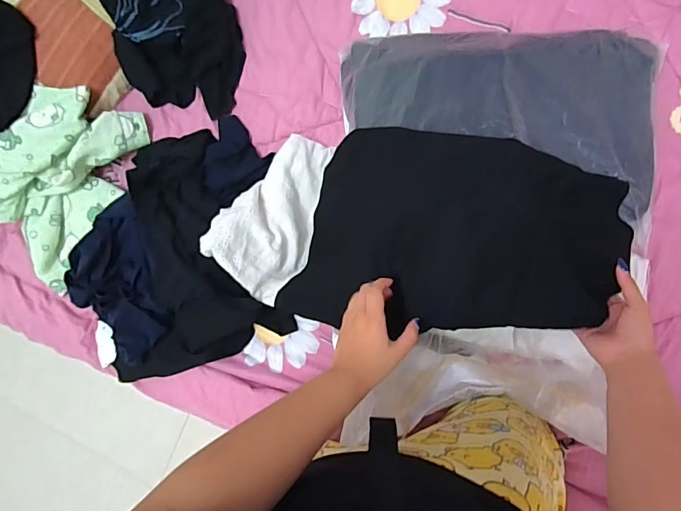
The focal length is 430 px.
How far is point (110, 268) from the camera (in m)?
0.673
